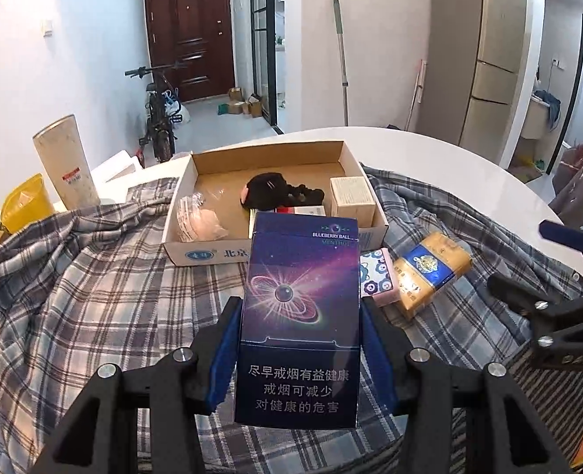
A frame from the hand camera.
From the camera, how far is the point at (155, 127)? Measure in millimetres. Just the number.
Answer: 1615
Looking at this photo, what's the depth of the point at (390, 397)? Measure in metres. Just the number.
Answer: 0.063
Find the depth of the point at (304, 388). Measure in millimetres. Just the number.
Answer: 94
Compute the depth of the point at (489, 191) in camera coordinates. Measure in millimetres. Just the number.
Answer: 407
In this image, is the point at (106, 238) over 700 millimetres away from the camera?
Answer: No
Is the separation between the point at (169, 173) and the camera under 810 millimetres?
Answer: Yes
